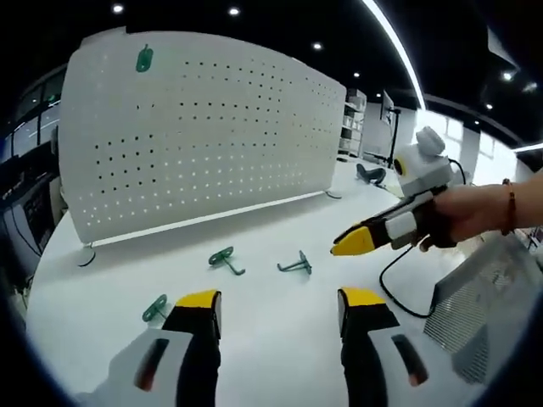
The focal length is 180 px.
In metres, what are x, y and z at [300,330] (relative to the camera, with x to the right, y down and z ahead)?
(0.027, 0.137, 0.165)

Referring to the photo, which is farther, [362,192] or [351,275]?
[362,192]

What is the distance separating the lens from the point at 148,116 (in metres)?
0.20

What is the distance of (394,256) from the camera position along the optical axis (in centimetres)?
29.7

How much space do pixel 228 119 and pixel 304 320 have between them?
0.34 metres

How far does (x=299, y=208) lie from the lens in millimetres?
459

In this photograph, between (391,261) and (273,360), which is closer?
(273,360)

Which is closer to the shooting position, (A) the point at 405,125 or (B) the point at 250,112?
(B) the point at 250,112

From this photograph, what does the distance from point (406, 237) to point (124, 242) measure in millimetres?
440

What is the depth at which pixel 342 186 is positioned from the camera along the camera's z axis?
697 mm

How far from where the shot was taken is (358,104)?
3.88 meters

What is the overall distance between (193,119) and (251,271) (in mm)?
268

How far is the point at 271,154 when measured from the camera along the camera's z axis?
1.300 ft

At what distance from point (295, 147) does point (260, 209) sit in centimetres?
17.8

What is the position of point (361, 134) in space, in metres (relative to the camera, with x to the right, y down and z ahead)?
(2.416, -2.062, 4.356)

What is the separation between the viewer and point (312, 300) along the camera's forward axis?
206 mm

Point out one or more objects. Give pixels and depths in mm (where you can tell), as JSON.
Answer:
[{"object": "white table", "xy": [280, 348], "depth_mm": 143}, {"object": "perforated metal sheet", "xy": [488, 305]}, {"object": "white pegboard mounting plate", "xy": [204, 127], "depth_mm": 277}, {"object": "black cable", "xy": [394, 298]}]

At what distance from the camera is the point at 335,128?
49.9cm
